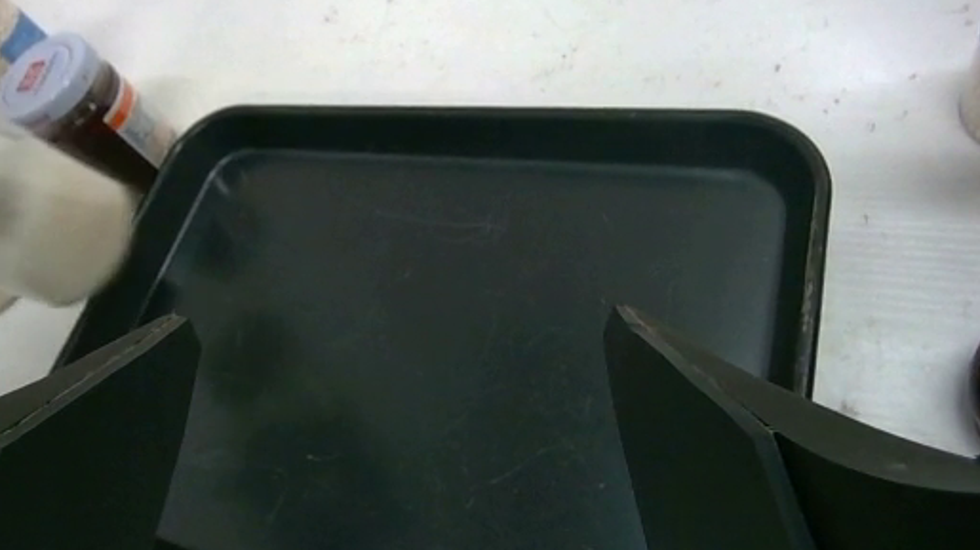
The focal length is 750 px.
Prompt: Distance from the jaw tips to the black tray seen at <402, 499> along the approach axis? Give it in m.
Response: It's 0.029 m.

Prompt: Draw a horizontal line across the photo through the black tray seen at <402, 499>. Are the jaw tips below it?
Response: No.

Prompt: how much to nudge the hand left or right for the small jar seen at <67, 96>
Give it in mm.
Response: 177 mm left, approximately.

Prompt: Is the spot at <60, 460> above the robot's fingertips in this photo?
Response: No.

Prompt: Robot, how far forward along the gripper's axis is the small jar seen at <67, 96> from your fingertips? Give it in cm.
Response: That'd be 21.9 cm.

